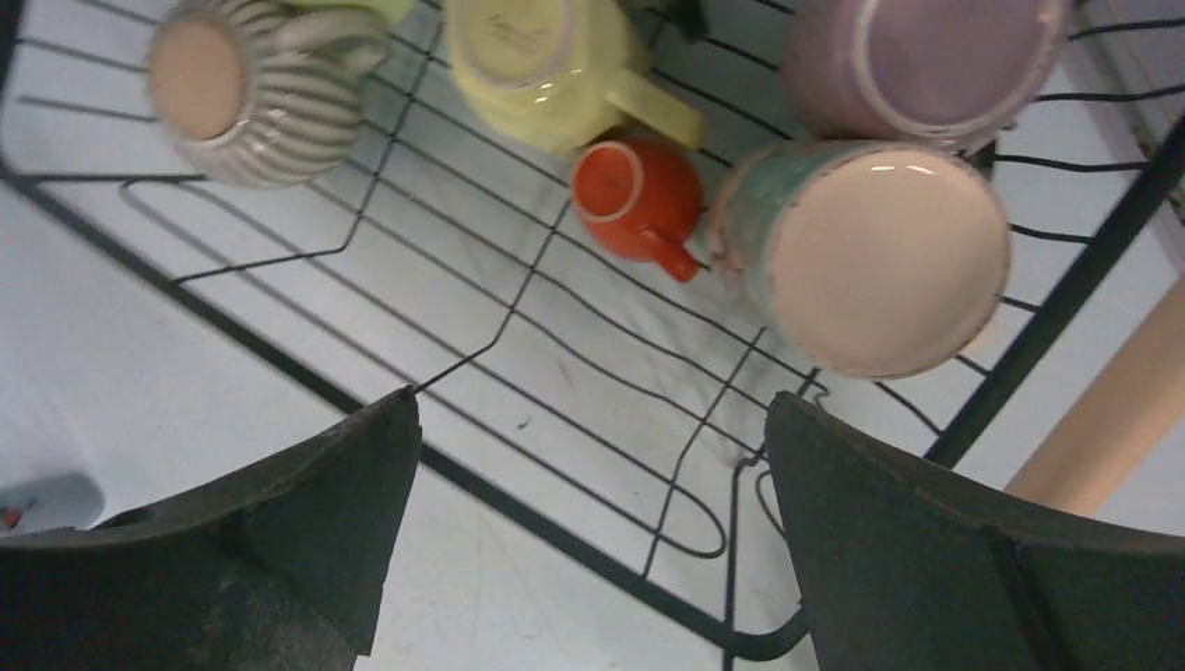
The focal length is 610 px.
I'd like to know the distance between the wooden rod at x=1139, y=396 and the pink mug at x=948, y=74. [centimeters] 13.0 centimetres
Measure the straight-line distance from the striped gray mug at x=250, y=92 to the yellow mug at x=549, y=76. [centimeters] 16.6 centimetres
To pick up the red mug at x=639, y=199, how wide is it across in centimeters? 6.4 centimetres
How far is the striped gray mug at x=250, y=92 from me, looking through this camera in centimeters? 29.7 centimetres
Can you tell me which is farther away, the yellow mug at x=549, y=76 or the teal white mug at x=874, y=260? the yellow mug
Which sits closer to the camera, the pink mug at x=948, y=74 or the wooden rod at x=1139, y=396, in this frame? the wooden rod
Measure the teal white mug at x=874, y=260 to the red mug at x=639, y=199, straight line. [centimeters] 12.2 centimetres
